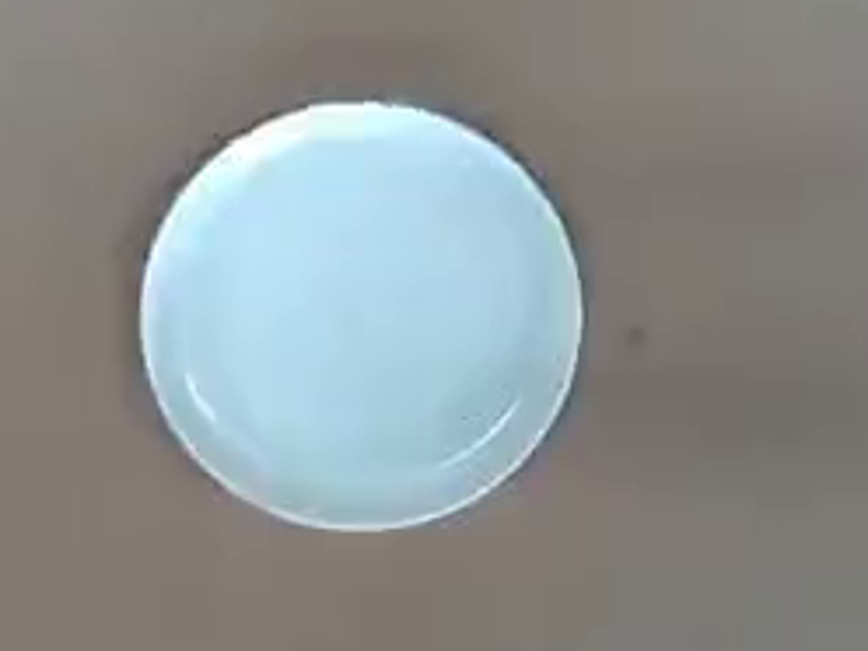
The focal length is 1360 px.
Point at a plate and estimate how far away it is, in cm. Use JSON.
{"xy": [365, 313], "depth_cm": 58.1}
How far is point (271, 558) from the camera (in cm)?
61.9
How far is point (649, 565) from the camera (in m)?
0.614
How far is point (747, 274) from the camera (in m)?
0.582
